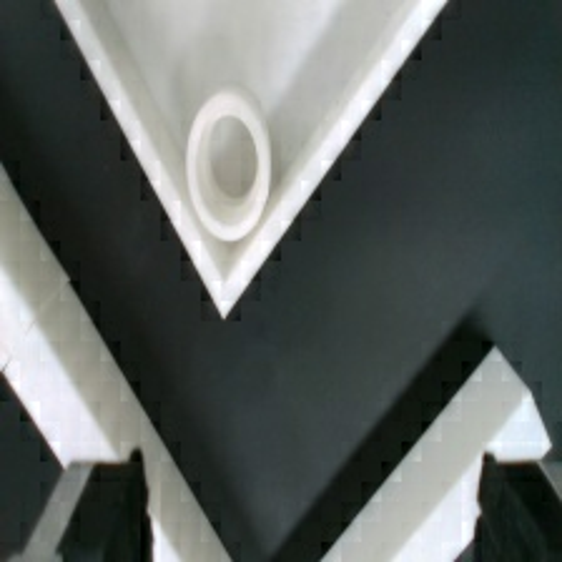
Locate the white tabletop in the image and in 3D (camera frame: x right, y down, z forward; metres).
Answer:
[314,71], at (0.013, -0.052, 0.179)

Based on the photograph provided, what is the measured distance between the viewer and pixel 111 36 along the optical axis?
0.164 m

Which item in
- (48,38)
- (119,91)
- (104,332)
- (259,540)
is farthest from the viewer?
(259,540)

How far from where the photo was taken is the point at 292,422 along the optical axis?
0.208 m

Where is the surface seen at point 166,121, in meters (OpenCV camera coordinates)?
(-0.054, -0.039, 0.180)

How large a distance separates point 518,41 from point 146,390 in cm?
20.1

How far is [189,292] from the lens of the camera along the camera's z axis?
195 mm

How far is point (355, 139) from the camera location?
185 millimetres

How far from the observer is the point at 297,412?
0.680ft

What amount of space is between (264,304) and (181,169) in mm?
54

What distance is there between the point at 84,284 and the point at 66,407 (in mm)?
36

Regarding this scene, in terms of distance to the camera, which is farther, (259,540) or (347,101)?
(259,540)

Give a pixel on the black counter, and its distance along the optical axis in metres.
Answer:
[302,427], 0.209 metres

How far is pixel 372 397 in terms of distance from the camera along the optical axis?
20.7 centimetres

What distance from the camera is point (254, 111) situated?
0.164 metres

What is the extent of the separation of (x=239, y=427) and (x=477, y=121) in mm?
144

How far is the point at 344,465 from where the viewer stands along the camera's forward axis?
8.40 inches

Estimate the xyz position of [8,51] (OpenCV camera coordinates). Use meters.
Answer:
(-0.121, -0.056, 0.174)

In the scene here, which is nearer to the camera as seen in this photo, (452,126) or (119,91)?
(119,91)

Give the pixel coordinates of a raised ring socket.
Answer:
(229, 166)
